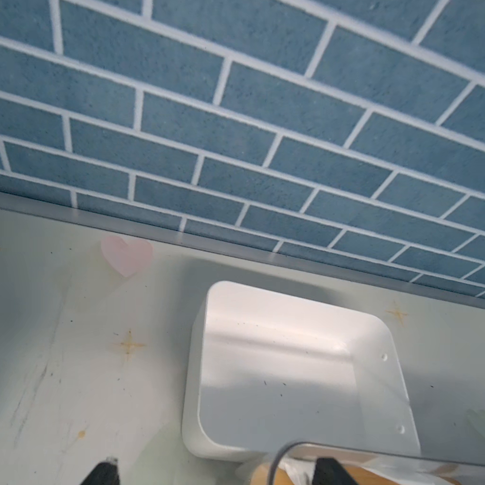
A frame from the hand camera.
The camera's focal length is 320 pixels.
Input: fingers to the white box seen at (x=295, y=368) how far
Use inches.
Output: approx. 9.5 inches
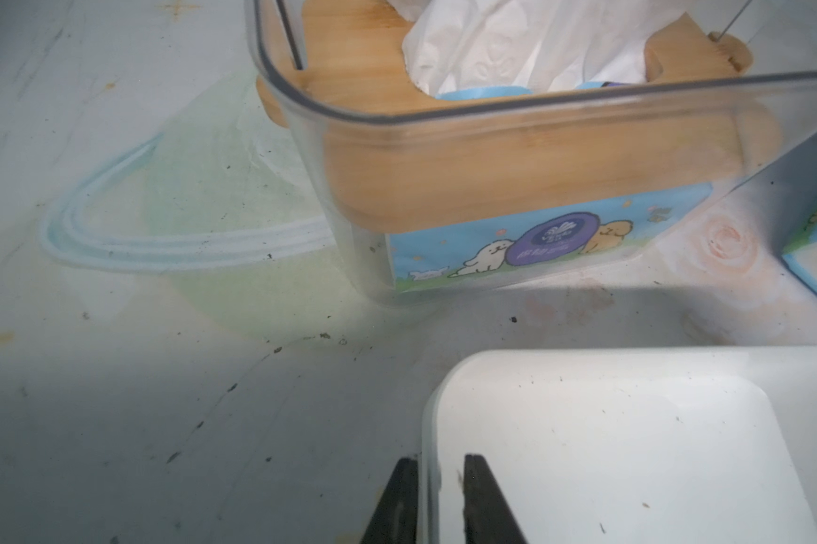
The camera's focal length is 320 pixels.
Input: fingers to the tissue box seen at (x=440, y=178) how far
Use inches.
Output: approx. 3.0 inches
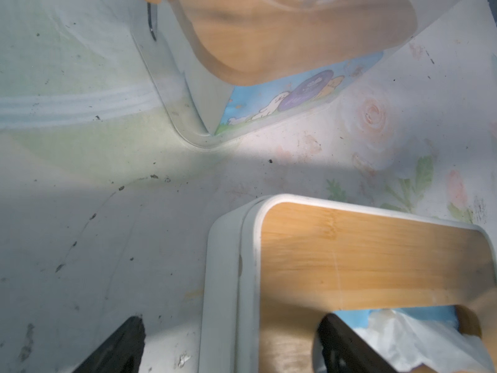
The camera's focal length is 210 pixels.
Input: fingers to the lid how far
Use inches.
Output: approx. 4.5 inches
